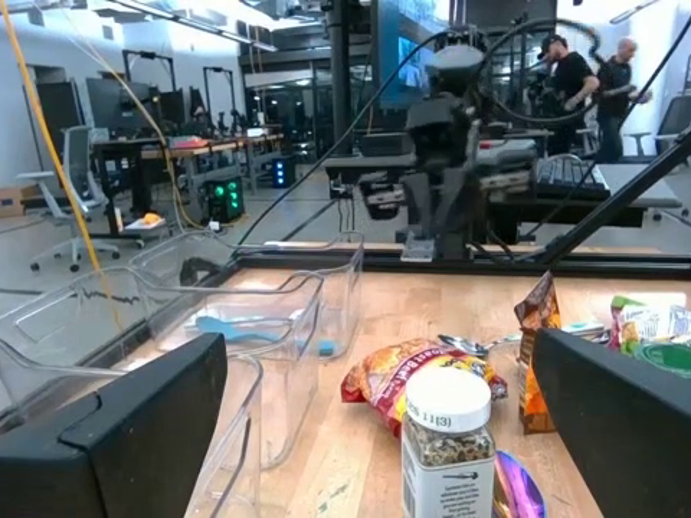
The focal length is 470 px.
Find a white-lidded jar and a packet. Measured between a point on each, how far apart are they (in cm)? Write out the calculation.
White-lidded jar: at (446, 441), depth ~ 24.0 cm
Packet: at (376, 379), depth ~ 40.7 cm
Offset across the image ~ 2.3 cm
Depth offset = 40.7 - 24.0 = 16.7 cm
Straight-line distance = sqrt(offset across the image**2 + depth offset**2) = sqrt(2.3**2 + 16.7**2) = 16.9 cm
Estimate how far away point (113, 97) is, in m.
3.672
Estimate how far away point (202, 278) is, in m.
0.754
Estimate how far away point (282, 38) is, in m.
4.905
